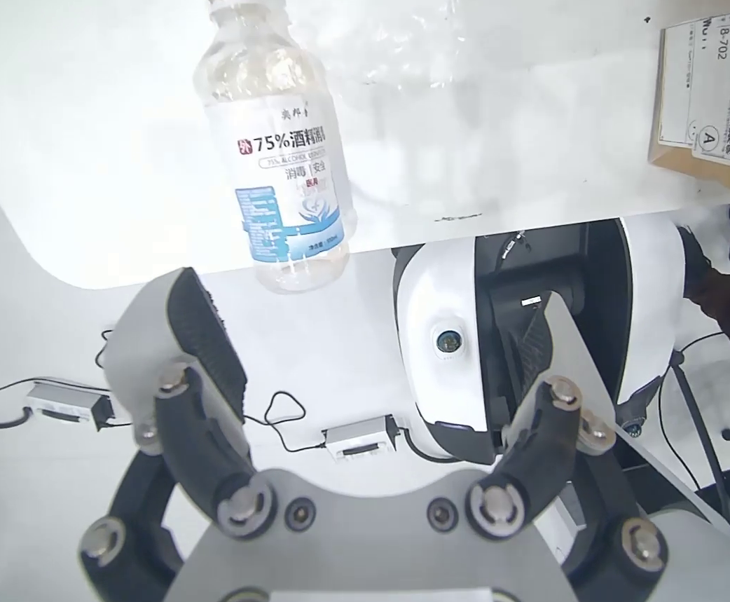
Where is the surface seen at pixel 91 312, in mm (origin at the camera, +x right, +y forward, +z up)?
(-852, 1032, -38)

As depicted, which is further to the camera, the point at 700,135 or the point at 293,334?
the point at 293,334

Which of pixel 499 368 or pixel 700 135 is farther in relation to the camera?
pixel 499 368

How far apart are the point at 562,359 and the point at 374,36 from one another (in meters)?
0.21

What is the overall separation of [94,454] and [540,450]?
189.7cm

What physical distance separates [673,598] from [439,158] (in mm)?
572

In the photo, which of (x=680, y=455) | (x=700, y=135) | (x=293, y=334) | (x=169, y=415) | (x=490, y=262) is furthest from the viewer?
(x=680, y=455)

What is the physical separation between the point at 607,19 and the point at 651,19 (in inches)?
1.20

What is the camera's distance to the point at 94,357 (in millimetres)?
1114

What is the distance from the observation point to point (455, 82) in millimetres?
206

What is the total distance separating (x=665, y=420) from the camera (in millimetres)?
1267

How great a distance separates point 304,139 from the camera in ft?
0.60

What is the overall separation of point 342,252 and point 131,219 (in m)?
0.16

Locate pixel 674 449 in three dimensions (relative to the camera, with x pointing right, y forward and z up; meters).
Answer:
(1.313, 1.333, -0.637)

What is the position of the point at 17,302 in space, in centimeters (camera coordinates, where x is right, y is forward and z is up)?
(-109.4, 101.4, -0.8)

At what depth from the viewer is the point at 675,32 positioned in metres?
0.17

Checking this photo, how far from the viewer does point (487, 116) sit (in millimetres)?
217

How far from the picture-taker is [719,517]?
431mm

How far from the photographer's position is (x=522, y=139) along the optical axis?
0.23 meters

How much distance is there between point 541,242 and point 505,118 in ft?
1.70

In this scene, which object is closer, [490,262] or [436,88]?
[436,88]

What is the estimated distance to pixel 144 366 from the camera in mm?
89

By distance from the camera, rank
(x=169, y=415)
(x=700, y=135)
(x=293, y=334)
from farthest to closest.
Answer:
(x=293, y=334)
(x=700, y=135)
(x=169, y=415)
